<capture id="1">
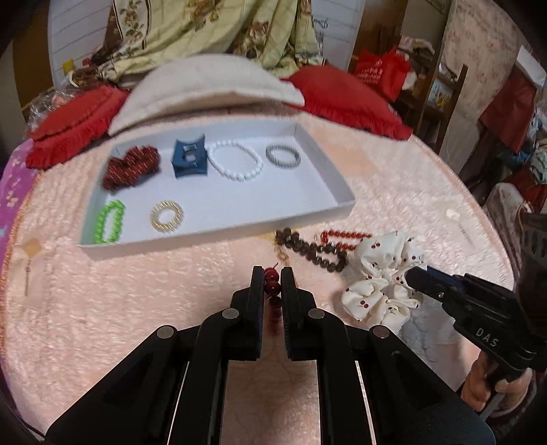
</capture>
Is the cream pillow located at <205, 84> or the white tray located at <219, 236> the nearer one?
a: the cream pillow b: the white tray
b
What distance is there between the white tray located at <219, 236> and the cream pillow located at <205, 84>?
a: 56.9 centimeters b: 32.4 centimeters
b
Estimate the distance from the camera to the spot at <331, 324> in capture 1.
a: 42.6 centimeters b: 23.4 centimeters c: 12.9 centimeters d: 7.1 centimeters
d
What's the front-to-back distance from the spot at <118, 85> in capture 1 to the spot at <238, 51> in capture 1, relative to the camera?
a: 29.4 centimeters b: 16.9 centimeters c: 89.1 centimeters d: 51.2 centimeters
b
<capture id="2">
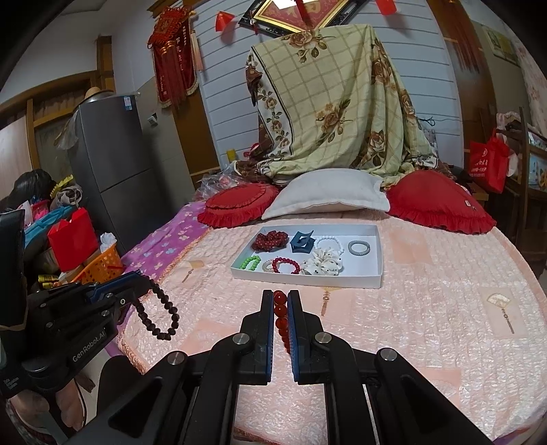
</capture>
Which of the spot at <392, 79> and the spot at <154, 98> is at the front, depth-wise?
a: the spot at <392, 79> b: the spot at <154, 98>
a
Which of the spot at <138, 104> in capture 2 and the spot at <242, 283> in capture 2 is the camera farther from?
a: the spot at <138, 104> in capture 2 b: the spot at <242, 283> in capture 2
a
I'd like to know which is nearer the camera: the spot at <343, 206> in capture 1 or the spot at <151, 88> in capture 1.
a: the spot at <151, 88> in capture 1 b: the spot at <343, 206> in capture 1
b
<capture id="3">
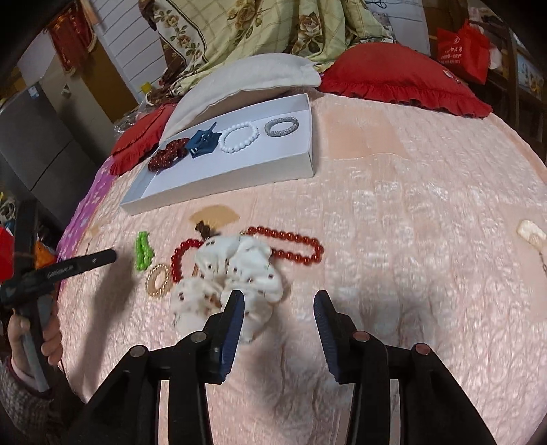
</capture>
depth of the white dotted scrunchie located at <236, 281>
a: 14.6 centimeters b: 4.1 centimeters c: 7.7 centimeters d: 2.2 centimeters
a
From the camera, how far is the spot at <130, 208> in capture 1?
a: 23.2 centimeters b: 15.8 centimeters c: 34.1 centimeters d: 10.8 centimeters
a
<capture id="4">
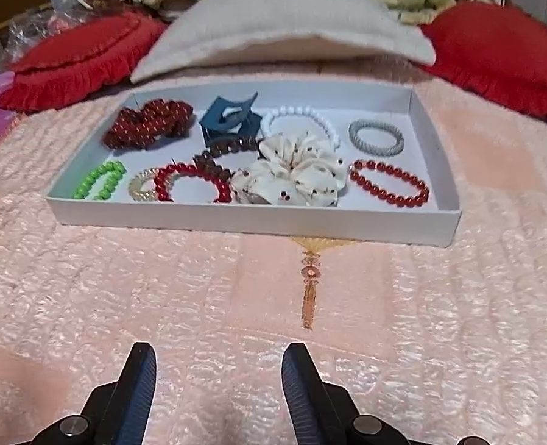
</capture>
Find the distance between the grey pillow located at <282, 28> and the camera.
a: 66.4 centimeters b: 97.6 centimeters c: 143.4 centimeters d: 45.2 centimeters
d
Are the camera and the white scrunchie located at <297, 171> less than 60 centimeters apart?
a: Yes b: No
a
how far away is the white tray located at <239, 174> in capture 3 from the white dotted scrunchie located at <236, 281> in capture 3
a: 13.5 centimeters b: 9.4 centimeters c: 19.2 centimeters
a
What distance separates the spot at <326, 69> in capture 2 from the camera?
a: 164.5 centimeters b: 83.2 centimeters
b
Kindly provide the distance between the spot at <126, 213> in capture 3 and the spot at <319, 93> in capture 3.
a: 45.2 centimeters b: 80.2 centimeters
a
